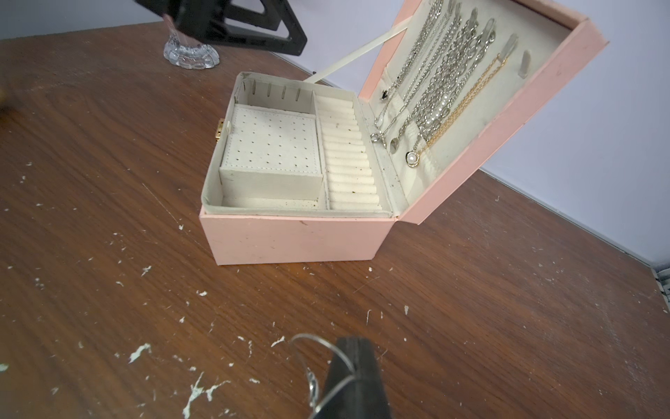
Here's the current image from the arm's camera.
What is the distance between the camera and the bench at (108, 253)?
Around 23.0 centimeters
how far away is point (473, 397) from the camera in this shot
Around 24.0 centimeters
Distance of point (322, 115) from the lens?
Around 34.7 centimeters
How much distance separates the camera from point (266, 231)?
Around 22.2 centimeters
